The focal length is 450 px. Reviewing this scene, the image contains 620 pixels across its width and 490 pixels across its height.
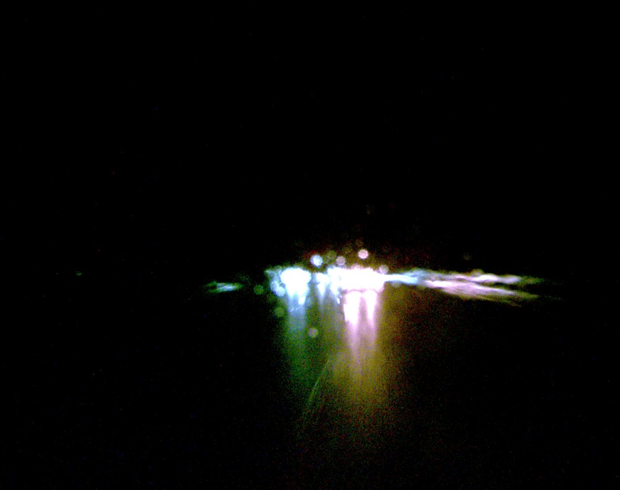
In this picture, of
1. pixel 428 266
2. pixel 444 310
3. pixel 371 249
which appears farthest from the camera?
pixel 371 249

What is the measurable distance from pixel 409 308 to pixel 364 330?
5601 millimetres

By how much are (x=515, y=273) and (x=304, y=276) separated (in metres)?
36.6

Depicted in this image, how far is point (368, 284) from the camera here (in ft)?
108

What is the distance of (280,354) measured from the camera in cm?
933

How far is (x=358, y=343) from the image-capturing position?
10.0 metres

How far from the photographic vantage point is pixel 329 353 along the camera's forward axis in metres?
9.11

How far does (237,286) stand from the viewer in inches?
1486

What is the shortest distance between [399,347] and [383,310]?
7.77 m

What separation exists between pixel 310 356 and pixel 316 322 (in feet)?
18.1

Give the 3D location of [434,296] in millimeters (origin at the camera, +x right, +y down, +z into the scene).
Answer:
(5991, 2475, 21138)

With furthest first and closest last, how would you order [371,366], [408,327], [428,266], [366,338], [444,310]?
[428,266] → [444,310] → [408,327] → [366,338] → [371,366]

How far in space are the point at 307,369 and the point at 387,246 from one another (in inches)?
2493

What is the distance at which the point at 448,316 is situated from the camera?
44.2 ft

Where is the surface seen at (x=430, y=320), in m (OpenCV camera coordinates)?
(3.52, 2.23, 12.77)

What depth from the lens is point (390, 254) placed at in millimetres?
61223

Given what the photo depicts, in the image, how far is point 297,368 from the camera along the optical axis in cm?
787

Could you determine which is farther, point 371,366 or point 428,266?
point 428,266

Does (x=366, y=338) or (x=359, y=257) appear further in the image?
(x=359, y=257)

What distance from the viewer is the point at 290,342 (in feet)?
35.5

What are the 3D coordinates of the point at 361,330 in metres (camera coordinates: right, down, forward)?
(1.36, 2.31, 11.98)

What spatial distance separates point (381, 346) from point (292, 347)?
2164 millimetres

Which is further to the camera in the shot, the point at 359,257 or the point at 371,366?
the point at 359,257
